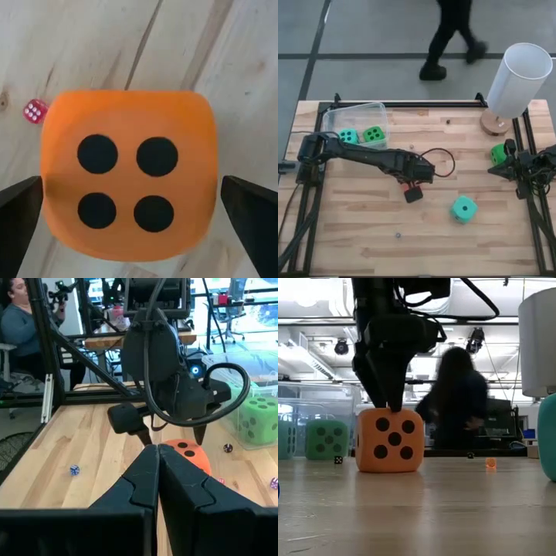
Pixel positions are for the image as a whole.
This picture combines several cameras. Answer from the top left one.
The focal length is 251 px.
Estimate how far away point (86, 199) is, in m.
0.112
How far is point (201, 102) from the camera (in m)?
0.112
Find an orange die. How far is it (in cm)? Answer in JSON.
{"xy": [127, 178], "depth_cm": 11.0}
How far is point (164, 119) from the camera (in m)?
0.106
